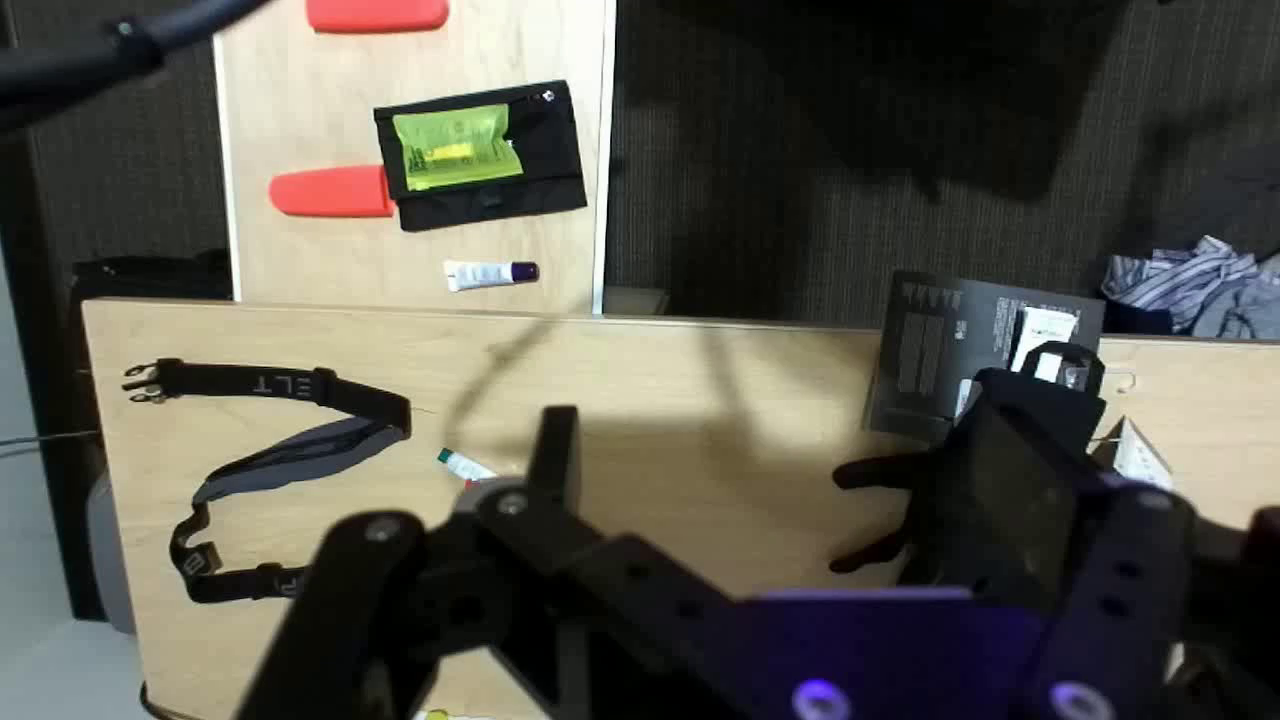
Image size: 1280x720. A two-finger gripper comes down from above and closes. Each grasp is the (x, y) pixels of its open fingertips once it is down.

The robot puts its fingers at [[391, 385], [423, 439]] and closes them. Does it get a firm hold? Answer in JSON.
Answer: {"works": false, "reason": "slips"}

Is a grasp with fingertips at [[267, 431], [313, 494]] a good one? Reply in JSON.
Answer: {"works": true}

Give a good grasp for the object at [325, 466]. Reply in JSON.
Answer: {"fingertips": [[290, 434], [322, 486]]}

